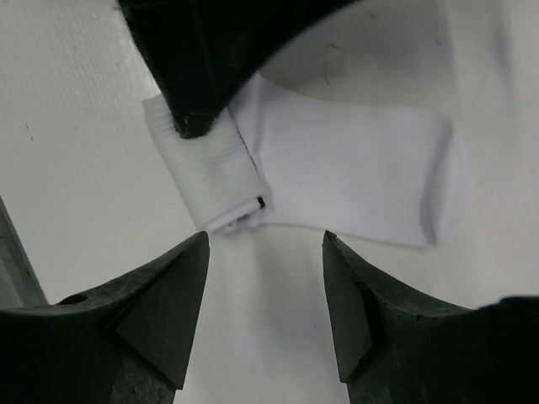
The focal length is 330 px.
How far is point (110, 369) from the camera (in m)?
0.066
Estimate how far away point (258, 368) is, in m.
0.229
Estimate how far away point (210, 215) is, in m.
0.183
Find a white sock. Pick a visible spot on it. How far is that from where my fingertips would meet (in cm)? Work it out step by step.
Where the fingertips would meet: pixel (264, 241), depth ~ 14.9 cm
White sock: pixel (367, 172), depth ~ 20.4 cm
Forward = object depth - fingertip depth = 20.4 - 14.9 = 5.5 cm
Right of the fingertips ~ 6.2 cm
Down from the fingertips ~ -3.6 cm
Straight-line distance = sqrt(forward**2 + right**2 + down**2) = sqrt(5.5**2 + 6.2**2 + (-3.6)**2) = 9.0 cm
